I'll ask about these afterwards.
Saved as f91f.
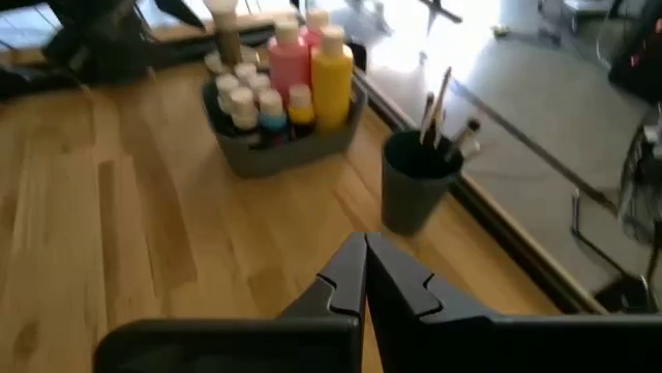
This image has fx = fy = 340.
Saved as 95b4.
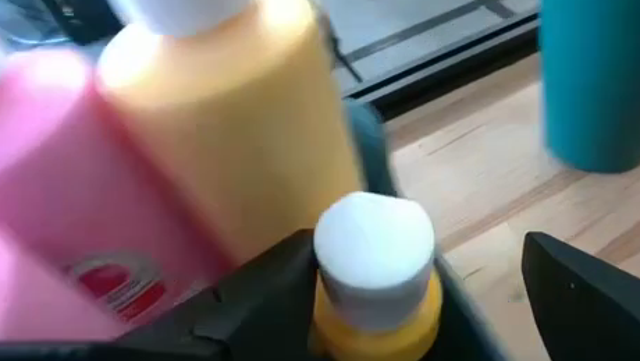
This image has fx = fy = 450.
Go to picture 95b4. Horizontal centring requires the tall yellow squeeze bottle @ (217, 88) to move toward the right.
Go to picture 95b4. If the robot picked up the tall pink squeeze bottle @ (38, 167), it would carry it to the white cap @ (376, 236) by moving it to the right in the frame.
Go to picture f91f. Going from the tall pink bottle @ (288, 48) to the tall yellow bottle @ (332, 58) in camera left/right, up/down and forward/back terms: 5.3 centimeters right, 1.6 centimeters down and 1.0 centimeters back.
